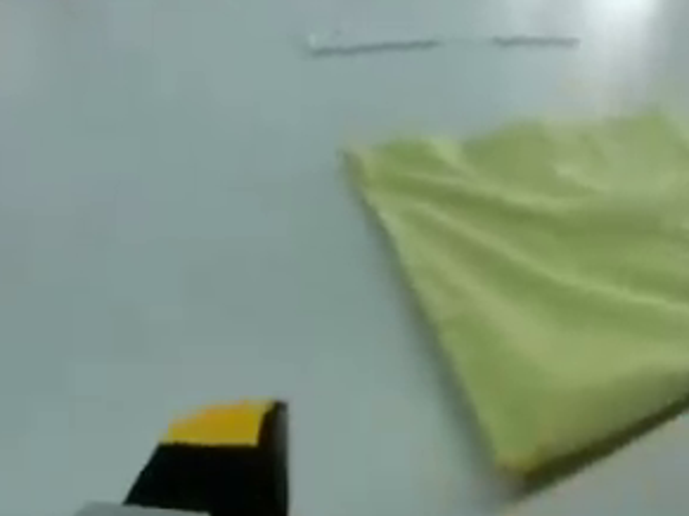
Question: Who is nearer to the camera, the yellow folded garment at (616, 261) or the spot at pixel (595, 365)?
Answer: The spot at pixel (595, 365).

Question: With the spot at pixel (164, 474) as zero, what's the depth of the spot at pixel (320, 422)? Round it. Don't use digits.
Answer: Eleven centimetres.

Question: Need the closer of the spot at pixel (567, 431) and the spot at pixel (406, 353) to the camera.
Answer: The spot at pixel (567, 431).

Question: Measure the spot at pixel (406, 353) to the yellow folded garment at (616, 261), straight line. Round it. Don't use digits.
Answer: Twelve centimetres.

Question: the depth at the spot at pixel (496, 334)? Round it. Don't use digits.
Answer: Twenty-one centimetres.

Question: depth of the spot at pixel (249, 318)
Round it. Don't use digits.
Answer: Twenty-three centimetres.

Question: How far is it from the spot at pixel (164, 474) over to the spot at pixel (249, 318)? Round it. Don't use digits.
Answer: Fifteen centimetres.

